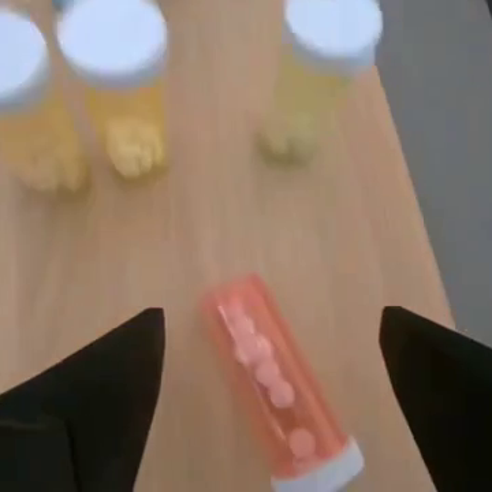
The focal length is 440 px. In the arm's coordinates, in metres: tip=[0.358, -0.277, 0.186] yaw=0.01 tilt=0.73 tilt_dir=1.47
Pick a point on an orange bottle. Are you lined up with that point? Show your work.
Orange bottle: at (276, 390)
Going straight down, the gripper lands at: (246, 350)
Offset right in the image ≈ 0.010 m
Offset up in the image ≈ -0.013 m
Image right, in the arm's axes = (cos(yaw), sin(yaw)) = (cos(0.01), sin(0.01)) = (1.000, 0.010)
Image up, in the arm's axes = (-sin(yaw), cos(yaw)) = (-0.010, 1.000)
Move = offset right · image right + offset up · image up = 0.010 · (1.000, 0.010) + (-0.013) · (-0.010, 1.000) = (0.010, -0.013) m
Target = tip + move = (0.358, -0.277) + (0.010, -0.013) = (0.368, -0.290) m
Length of the move = √(0.010² + (-0.013)²) = 0.016 m
Lined up (within 0.02 m)? 0.016 < 0.02, so yes
